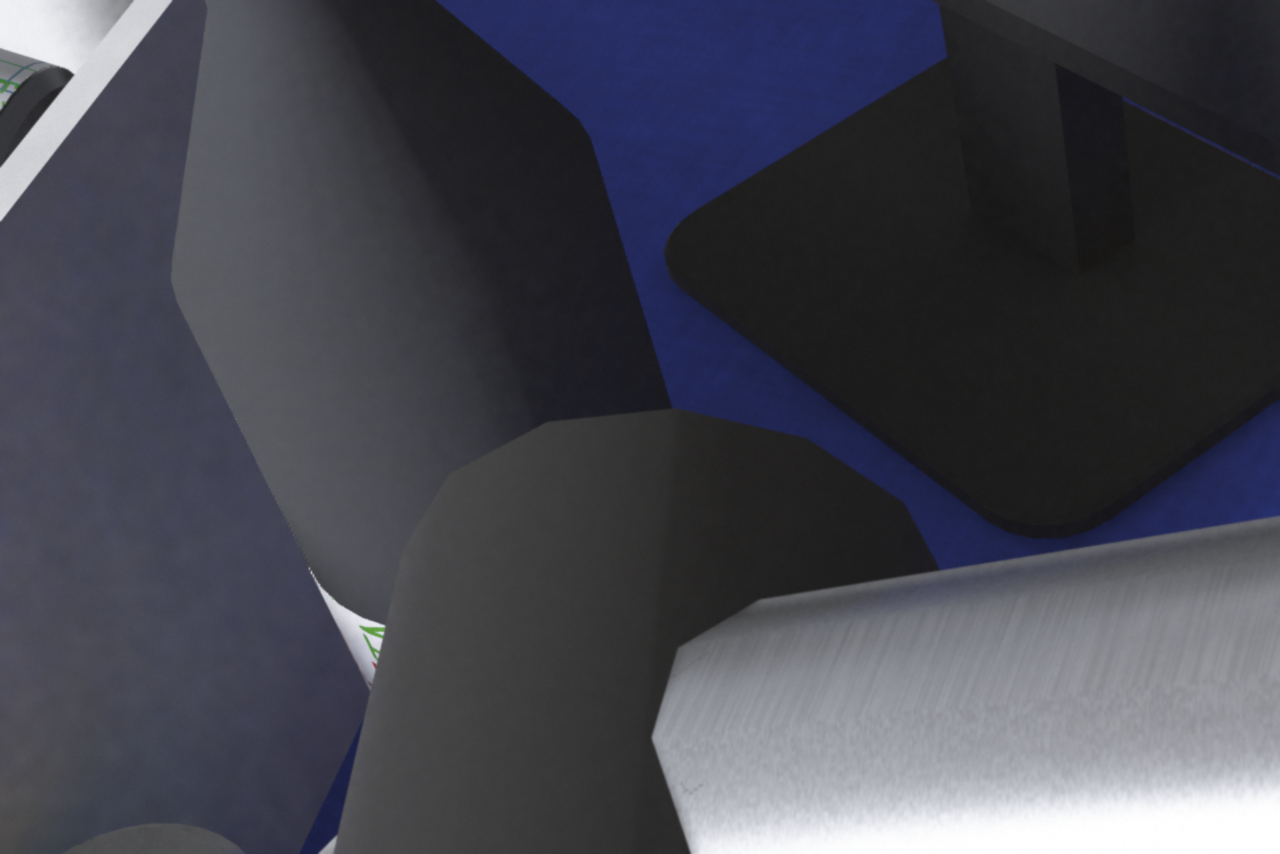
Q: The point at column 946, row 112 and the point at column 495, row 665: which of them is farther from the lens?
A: The point at column 946, row 112.
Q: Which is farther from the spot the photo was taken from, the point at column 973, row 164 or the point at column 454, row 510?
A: The point at column 973, row 164.
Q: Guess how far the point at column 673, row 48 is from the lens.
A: 86.8 centimeters.
